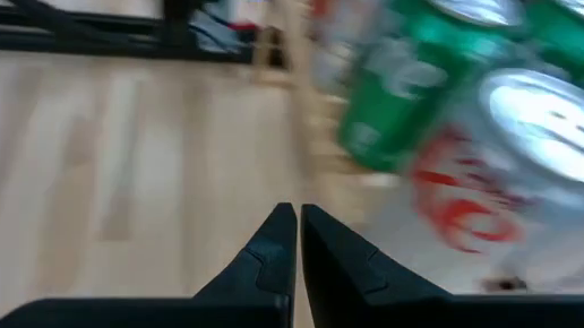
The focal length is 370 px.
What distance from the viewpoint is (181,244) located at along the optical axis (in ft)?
1.223

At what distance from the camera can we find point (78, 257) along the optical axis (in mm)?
342

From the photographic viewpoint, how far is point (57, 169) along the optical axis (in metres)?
0.388

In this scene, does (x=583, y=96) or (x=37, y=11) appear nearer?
(x=583, y=96)

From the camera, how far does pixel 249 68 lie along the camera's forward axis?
1.803 ft

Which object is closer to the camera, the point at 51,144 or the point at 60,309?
the point at 60,309

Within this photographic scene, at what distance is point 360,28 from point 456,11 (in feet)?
0.284

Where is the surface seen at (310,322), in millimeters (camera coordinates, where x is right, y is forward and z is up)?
(17, 357, -153)

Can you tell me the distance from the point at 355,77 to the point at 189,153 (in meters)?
0.265

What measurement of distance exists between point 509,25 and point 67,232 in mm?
393

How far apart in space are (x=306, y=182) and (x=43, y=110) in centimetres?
33.2

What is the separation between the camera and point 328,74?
0.943ft

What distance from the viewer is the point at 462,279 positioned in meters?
0.176

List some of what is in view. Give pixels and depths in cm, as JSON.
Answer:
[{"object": "silver-and-red can", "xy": [523, 163], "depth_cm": 12.9}, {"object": "green can", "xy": [421, 61], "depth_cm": 18.7}]

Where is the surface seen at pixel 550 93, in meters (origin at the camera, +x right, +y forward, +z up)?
(0.102, 0.150, 0.028)

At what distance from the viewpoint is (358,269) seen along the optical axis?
0.222ft

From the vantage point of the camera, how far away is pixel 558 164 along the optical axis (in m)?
0.130

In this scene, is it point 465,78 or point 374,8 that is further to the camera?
point 374,8
